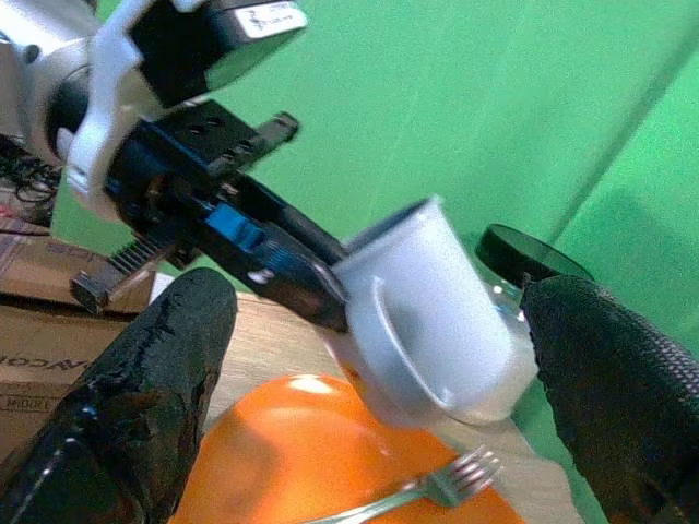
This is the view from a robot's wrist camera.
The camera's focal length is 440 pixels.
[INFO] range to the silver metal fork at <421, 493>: 0.270 metres
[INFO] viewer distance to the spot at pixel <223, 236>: 0.155 metres
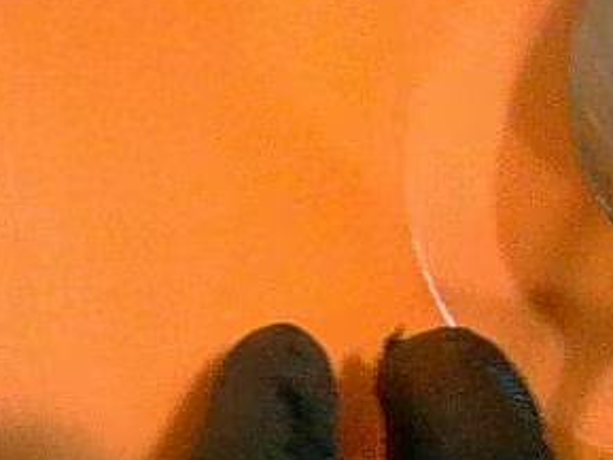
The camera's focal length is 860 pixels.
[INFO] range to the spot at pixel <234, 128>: 0.115 metres
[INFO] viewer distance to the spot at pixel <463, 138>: 0.128 metres
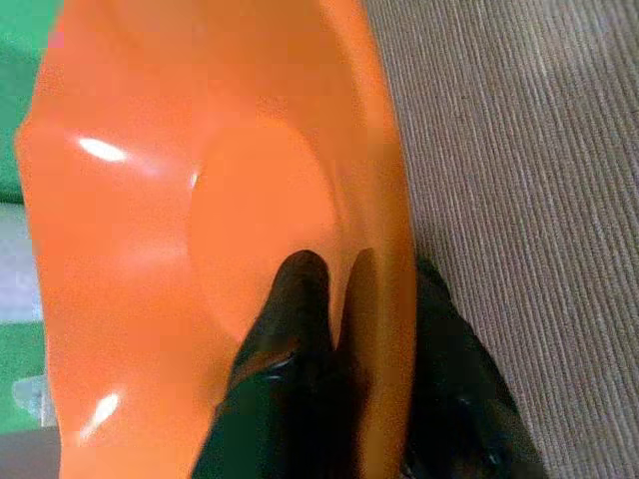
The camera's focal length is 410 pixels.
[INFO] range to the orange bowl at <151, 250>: 0.181 metres
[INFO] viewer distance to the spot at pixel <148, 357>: 0.178 metres
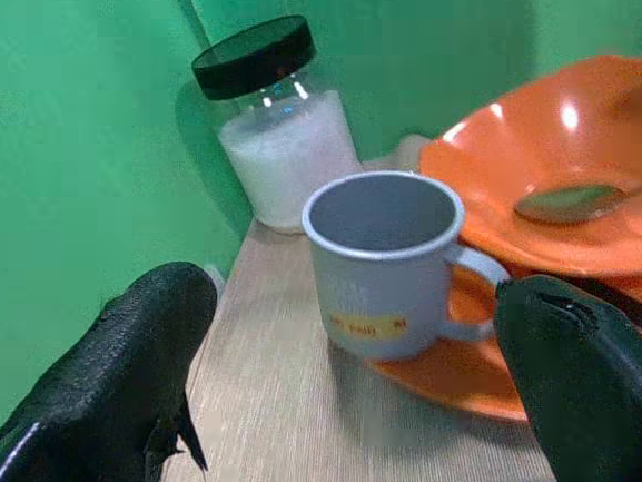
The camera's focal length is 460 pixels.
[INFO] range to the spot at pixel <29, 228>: 0.224 metres
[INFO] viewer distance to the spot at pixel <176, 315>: 0.081 metres
